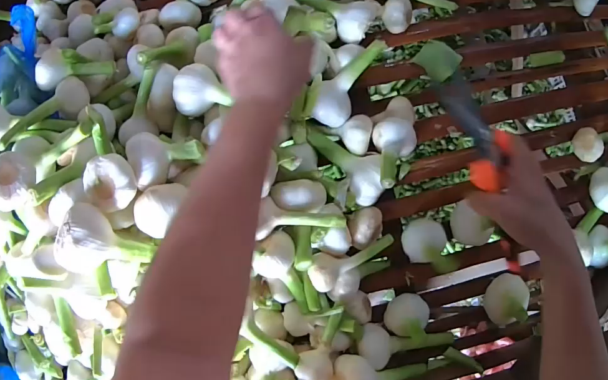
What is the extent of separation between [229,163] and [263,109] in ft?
0.148

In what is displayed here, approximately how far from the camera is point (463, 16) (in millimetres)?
474

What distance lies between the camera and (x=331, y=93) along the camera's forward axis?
44.1 cm

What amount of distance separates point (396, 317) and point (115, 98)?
463 millimetres

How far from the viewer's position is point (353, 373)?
39.5cm

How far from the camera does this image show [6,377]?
50.2 centimetres

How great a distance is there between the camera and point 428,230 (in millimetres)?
466

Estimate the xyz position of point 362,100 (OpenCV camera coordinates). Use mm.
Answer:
(78, -121, 505)

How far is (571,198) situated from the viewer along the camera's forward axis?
476 mm

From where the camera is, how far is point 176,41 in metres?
0.467

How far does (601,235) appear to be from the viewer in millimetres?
420

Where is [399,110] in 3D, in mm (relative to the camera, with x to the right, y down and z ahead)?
(114, -97, 449)

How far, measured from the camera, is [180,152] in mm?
370

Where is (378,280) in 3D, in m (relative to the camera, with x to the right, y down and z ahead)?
(0.097, 0.117, 0.487)
